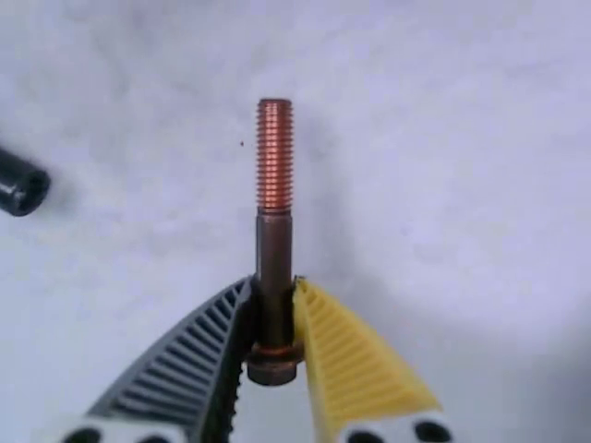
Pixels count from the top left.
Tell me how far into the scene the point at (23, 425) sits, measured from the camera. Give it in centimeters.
24.1 cm
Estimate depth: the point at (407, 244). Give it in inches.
5.2 in
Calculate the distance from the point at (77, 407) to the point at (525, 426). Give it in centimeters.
20.9 cm
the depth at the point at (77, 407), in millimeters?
217 mm
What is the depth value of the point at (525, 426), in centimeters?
14.9 cm
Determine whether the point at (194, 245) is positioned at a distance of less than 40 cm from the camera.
Yep
